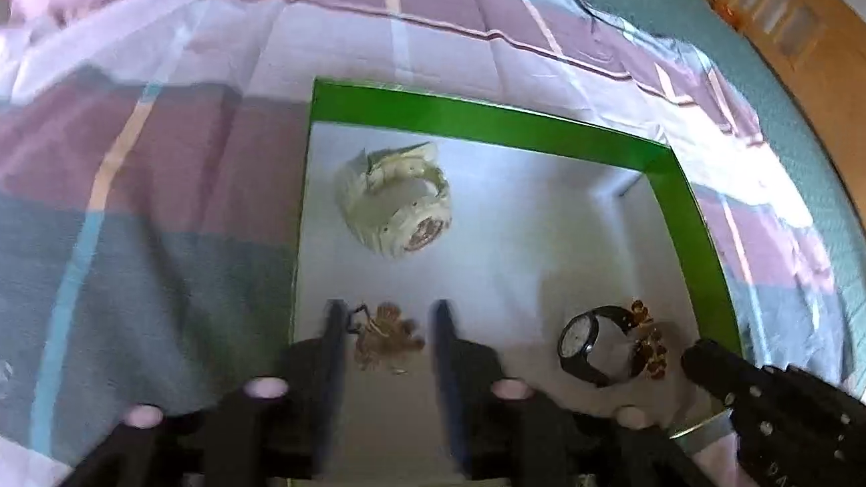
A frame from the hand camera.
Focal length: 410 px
<question>With x growing to the right, is centre_x minus the black watch at (577,339)'s x less than zero?</question>
<answer>yes</answer>
<question>Someone directly behind the camera, looking where it looks, wants to face the black watch at (577,339). Should they turn right or left?</question>
<answer>right</answer>
<question>Discarding the one that sits lower in the picture, which of the white watch at (391,227) or the black watch at (577,339) is kept?</question>
<answer>the white watch</answer>
